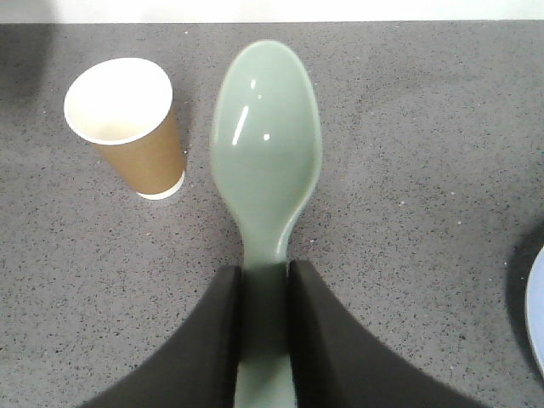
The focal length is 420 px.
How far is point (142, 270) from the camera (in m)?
0.411
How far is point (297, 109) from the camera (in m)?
0.167
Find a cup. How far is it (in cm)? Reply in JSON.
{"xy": [117, 104], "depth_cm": 39.1}
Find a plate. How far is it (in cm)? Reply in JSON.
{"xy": [535, 284], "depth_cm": 37.0}
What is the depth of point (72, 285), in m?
0.407
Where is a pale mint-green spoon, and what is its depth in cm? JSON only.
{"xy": [265, 144], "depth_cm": 15.9}
